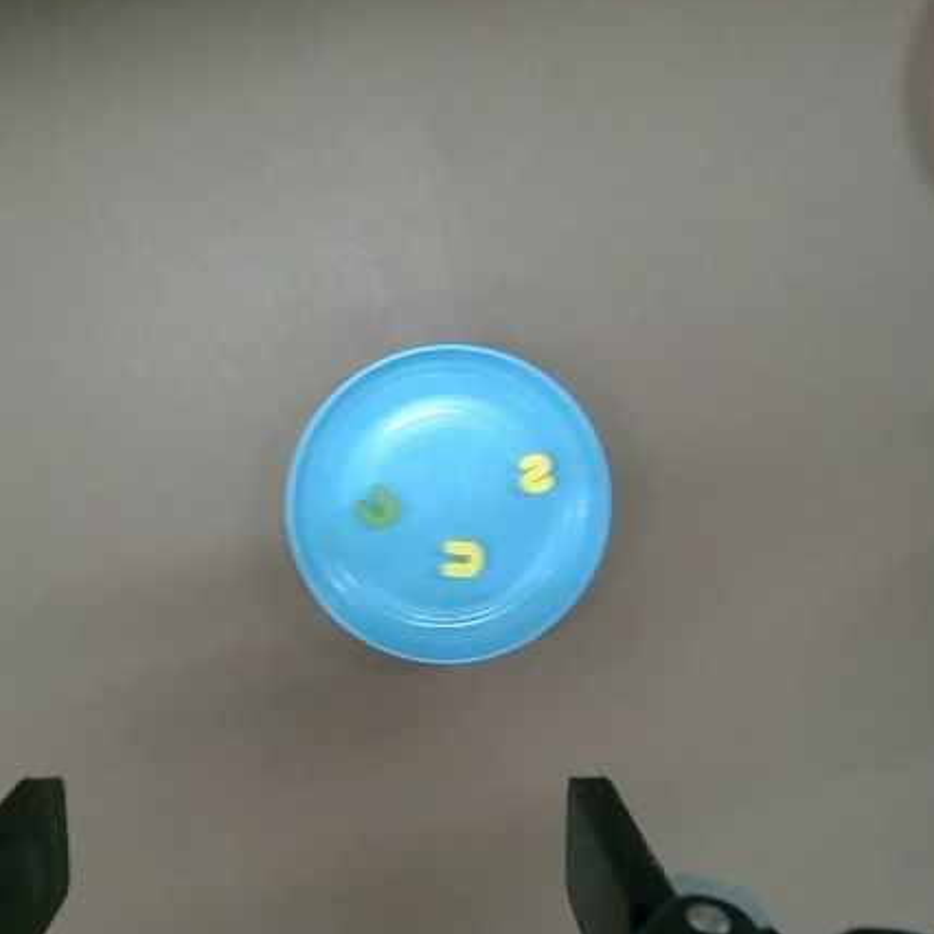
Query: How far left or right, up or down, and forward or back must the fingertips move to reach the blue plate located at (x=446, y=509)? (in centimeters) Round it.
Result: right: 6; up: 1; forward: 38
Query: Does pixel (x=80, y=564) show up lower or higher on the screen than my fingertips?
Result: higher
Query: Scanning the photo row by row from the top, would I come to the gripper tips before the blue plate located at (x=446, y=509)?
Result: no
